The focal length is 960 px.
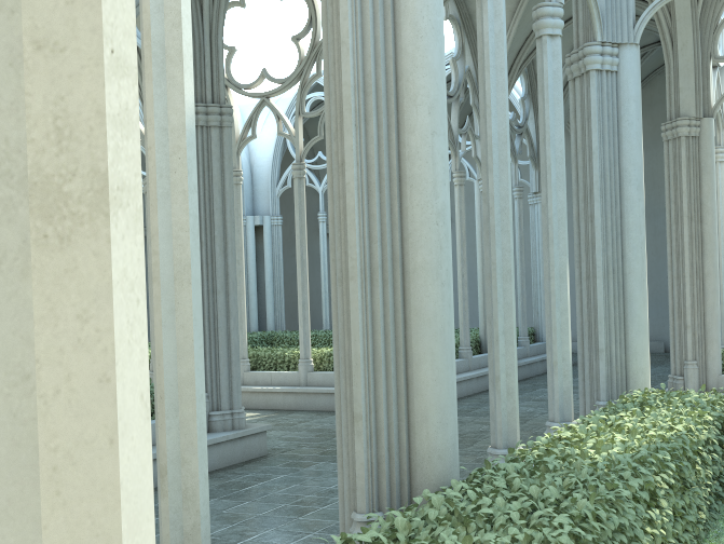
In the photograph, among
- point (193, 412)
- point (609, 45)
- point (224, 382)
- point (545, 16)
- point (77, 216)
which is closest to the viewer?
point (77, 216)

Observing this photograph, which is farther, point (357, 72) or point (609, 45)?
point (609, 45)

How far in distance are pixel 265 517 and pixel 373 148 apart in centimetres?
442

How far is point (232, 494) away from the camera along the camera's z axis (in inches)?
356

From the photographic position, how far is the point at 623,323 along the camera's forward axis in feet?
28.6

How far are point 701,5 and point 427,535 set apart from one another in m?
11.0

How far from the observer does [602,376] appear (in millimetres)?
8636

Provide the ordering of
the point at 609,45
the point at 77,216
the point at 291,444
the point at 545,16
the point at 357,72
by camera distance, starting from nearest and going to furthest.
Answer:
the point at 77,216
the point at 357,72
the point at 545,16
the point at 609,45
the point at 291,444

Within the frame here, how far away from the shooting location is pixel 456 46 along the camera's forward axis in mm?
18174

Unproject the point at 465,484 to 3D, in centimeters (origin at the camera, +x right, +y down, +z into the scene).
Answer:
(50, 103, 460)

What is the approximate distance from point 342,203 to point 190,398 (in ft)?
5.39

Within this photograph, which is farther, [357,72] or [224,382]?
[224,382]

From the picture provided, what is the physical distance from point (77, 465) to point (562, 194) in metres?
7.05

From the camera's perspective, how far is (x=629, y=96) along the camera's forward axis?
8.76 meters

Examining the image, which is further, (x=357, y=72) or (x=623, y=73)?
(x=623, y=73)

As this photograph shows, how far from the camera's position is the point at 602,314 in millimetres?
8640

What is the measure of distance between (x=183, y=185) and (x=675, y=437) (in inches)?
147

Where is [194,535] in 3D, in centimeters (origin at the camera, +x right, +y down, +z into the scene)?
(-59, 93, 336)

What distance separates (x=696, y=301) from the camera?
1272cm

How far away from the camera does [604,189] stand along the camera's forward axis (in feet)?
28.6

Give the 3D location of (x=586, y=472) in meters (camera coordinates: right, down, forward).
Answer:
(1.11, 0.99, 4.65)

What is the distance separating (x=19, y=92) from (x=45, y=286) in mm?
134

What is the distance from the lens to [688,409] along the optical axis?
7115 mm
